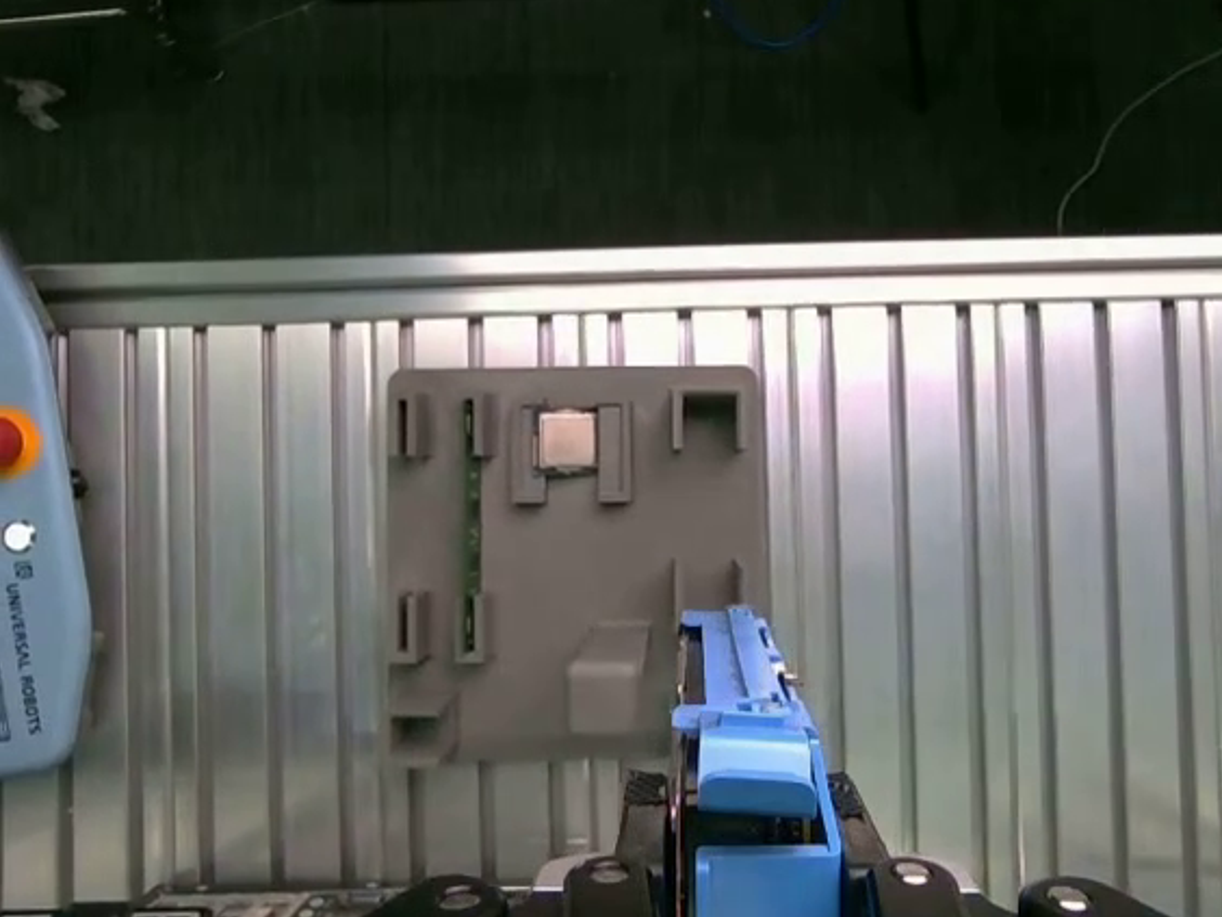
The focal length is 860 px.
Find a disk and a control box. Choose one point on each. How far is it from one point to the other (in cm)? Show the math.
Disk: at (744, 729), depth ≈ 13.6 cm
Control box: at (29, 566), depth ≈ 44.2 cm
Difference across the image ≈ 35.4 cm
Depth difference = 44.2 - 13.6 = 30.6 cm
Distance = sqrt(difference across the image^2 + depth difference^2) = sqrt(35.4^2 + 30.6^2) = 46.8 cm
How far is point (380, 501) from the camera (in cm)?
48.2
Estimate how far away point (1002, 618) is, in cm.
48.5
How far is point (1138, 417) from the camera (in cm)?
48.9
